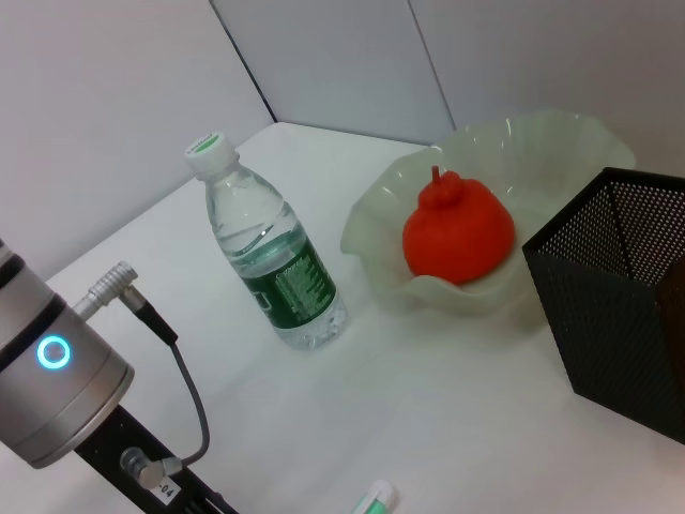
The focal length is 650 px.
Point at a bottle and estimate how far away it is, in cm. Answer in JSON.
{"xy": [270, 258], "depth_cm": 45.5}
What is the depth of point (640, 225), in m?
0.35
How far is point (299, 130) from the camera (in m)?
0.89
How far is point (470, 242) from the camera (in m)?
0.47
